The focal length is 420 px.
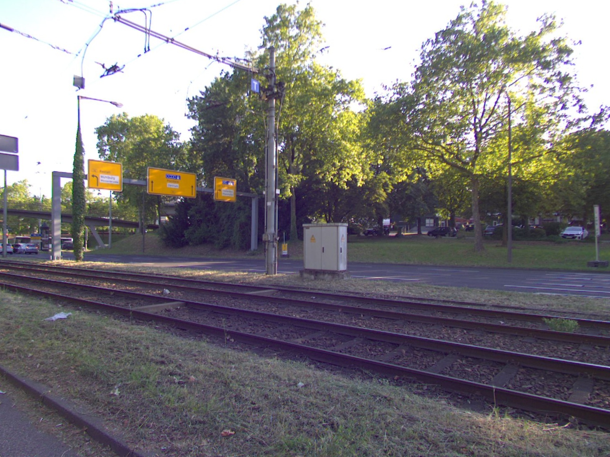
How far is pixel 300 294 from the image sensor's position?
11498 mm

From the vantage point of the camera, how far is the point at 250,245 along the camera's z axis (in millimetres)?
42285

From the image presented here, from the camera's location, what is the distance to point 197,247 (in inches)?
1870

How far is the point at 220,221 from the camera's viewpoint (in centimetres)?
4743

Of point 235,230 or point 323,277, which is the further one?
point 235,230

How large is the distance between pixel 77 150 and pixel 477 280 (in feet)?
73.5

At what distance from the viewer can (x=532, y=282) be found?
16.0m

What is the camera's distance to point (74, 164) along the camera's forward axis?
23617 mm

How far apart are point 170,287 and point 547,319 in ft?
32.2

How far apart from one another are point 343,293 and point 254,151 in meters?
29.0

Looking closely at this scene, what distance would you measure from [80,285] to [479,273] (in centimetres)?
1779

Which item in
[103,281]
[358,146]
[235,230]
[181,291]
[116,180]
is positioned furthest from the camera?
[235,230]

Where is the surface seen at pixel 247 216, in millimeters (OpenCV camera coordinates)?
(-5991, -1248, 42505)

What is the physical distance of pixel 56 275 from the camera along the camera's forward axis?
1782 centimetres

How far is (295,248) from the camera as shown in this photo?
3936 cm

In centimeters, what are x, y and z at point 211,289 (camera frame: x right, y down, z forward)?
(-304, 192, 1322)

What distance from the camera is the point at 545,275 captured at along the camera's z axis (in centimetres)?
2026

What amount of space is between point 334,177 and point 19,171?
35570mm

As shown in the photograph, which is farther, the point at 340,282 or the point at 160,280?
the point at 160,280

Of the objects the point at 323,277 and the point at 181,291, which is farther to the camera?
the point at 323,277

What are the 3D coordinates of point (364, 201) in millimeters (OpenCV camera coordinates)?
(6985, -3187, 50529)

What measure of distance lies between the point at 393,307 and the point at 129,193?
61192 mm

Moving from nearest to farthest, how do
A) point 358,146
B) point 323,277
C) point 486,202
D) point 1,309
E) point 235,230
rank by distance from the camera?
point 1,309, point 323,277, point 358,146, point 486,202, point 235,230
